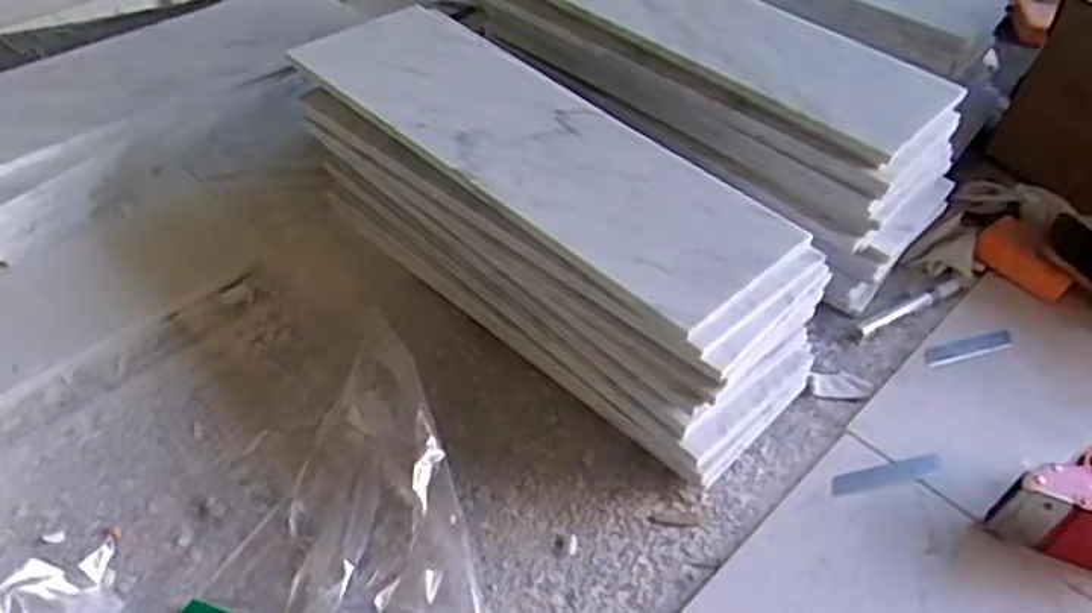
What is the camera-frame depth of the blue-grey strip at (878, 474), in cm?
66.6
